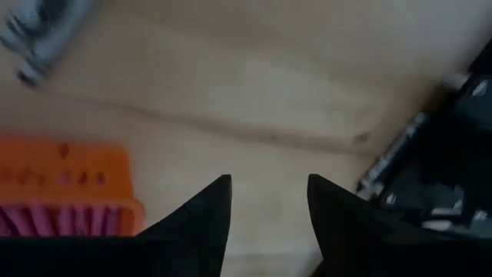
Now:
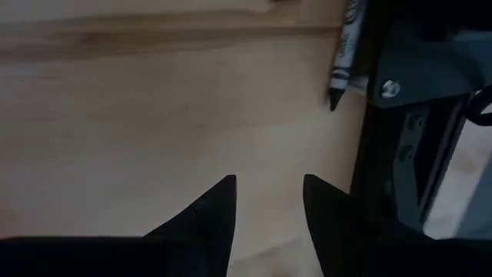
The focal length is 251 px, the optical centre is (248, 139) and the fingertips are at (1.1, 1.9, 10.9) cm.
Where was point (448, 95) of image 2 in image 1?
[416, 207]
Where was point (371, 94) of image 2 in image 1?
[380, 198]
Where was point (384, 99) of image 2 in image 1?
[386, 204]
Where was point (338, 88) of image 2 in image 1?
[364, 185]
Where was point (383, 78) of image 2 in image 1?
[390, 191]
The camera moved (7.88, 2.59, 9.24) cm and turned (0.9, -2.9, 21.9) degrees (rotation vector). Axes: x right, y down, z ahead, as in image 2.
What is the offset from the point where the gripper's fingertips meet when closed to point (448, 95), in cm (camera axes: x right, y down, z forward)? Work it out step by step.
Match in image 1: (416, 207)
Lens distortion: small
Corrected for the turn = (416, 207) rotated by (-0.9, 2.9, -21.9) degrees = (450, 141)
Disparity in y = 141 − 95 = 46 px
Pixels from centre = 141 − 139 = 2 px
Depth = (focal length × move down − pixels from centre × move ahead) ÷ disparity = (251 × 2.59 − 2 × 9.24) ÷ 46 = (650.09 − 18.48) ÷ 46 = 631.61 ÷ 46 = 13.7 cm
Right of the camera ≈ 11.1 cm
Down from the camera ≈ -2.5 cm
From the fingertips = (right, down, depth) − fingertips = (11.1, -2.5, 13.7) − (1.1, 1.9, 10.9) = (10.0, -4.4, 2.8) cm
Between the fingers? no
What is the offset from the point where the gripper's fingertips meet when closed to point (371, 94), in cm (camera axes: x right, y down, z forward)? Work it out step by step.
Match in image 1: (380, 198)
Lens distortion: small
Corrected for the turn = (380, 198) rotated by (-0.9, 2.9, -21.9) degrees = (411, 146)
Disparity in y = 146 − 94 = 52 px
Pixels from centre = 146 − 139 = 7 px
Depth = (focal length × move down − pixels from centre × move ahead) ÷ disparity = (251 × 2.59 − 7 × 9.24) ÷ 52 = (650.09 − 64.68) ÷ 52 = 585.41 ÷ 52 = 11.3 cm
Right of the camera = (x − centre x) × depth ÷ focal length = (371 − 248) × 11.3 ÷ 251 = 5.5 cm
Down from the camera = (y − centre y) × depth ÷ focal length = (94 − 139) × 11.3 ÷ 251 = -2.0 cm
From the fingertips = (right, down, depth) − fingertips = (5.5, -2.0, 11.3) − (1.1, 1.9, 10.9) = (4.4, -3.9, 0.4) cm
Between the fingers? no
